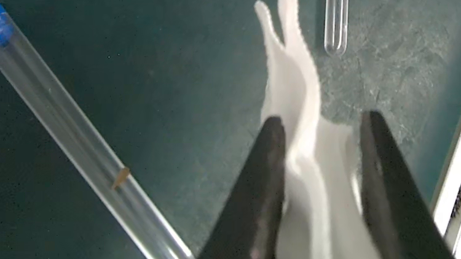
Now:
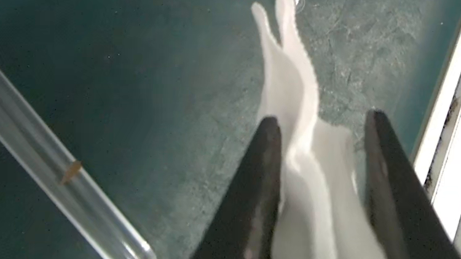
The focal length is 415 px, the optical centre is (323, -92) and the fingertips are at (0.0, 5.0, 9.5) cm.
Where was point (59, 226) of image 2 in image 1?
[110, 228]
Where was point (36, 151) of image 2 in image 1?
[91, 158]
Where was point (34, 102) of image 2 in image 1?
[89, 113]
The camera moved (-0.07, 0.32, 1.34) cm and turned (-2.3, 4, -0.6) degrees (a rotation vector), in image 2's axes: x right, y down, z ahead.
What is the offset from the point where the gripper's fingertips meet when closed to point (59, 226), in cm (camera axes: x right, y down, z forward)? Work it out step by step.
In image 1: (110, 228)
Lens distortion: small
With the camera's turn undone = (110, 228) rotated by (2.3, -4, 0.6) degrees = (76, 212)
Disparity in x = 76 - 59 = 17 px
Pixels from centre = 76 - 323 = -247 px
Depth = (focal length * move right - pixels from centre * move ahead) / disparity = (415 * (-0.07) - (-247) * 1.34) / 17 = (-29.05 - (-330.98)) / 17 = 301.93 / 17 = 17.8 cm
Right of the camera: about -11.3 cm
Down from the camera: about 12.8 cm
Offset = (right, down, depth) - fingertips = (-11.3, 12.8, 17.8) - (0.0, 5.0, 9.5) = (-11.3, 7.8, 8.3) cm
If I closed now, would that point be between the fingertips? no
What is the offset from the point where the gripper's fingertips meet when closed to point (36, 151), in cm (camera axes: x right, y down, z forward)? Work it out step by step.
In image 1: (91, 158)
Lens distortion: small
With the camera's turn undone = (91, 158) rotated by (2.3, -4, 0.6) degrees = (55, 143)
Disparity in x = 55 - 36 = 19 px
Pixels from centre = 55 - 323 = -268 px
Depth = (focal length * move right - pixels from centre * move ahead) / disparity = (415 * (-0.07) - (-268) * 1.34) / 19 = (-29.05 - (-359.12)) / 19 = 330.07 / 19 = 17.4 cm
Right of the camera: about -12.1 cm
Down from the camera: about 9.6 cm
Offset = (right, down, depth) - fingertips = (-12.1, 9.6, 17.4) - (0.0, 5.0, 9.5) = (-12.1, 4.6, 7.9) cm
If I closed now, would that point be between the fingertips? no
